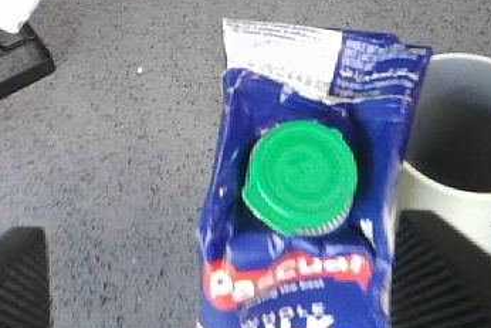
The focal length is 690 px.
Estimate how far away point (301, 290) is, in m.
0.224
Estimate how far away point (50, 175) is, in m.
0.429
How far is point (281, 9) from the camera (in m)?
0.512
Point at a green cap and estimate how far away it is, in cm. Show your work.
Position in the image: (302, 172)
Edge pixels: (288, 235), (315, 120)
Apparent span = sqrt((315 - 288)^2 + (235 - 120)^2) = 118 px
Actual span ≈ 3.5 cm
Depth = focal length * actual span / apparent span = 690 * 3.5 / 118 = 20.5 cm
